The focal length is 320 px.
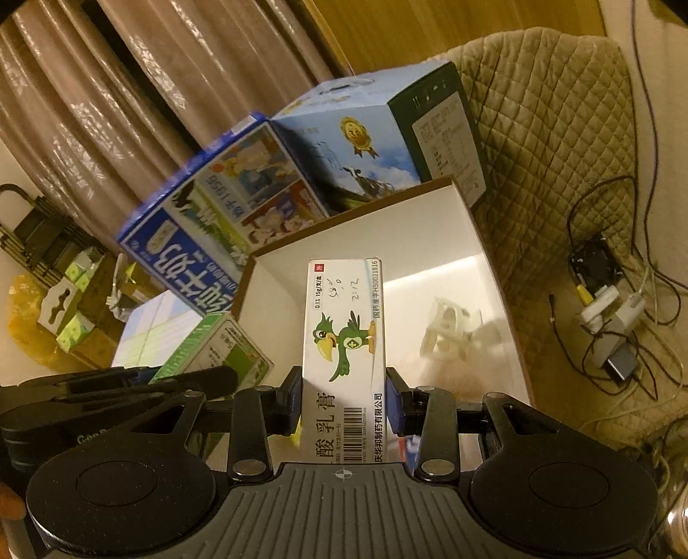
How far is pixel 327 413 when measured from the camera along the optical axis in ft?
0.411

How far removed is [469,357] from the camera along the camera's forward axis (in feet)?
0.855

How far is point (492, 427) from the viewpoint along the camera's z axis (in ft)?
0.236

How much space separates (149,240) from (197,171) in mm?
125

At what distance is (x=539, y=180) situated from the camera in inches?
18.14

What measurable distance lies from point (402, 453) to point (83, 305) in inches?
54.42

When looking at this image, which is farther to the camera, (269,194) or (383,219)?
(269,194)

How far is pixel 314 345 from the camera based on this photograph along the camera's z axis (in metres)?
0.137

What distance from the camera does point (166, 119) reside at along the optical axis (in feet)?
3.804

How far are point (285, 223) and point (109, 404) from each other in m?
0.404

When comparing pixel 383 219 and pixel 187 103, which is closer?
pixel 383 219

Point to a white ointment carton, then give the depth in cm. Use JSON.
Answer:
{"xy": [344, 344], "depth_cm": 13.7}

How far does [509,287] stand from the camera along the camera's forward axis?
0.617 metres

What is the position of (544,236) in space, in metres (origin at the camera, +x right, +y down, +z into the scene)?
(0.396, -0.121, 0.541)

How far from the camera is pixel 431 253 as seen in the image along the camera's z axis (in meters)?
0.364

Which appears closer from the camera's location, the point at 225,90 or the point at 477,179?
the point at 477,179

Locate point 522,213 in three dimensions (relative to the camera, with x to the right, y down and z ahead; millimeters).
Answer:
(321, -151, 502)

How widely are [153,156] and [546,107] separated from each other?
1.527m
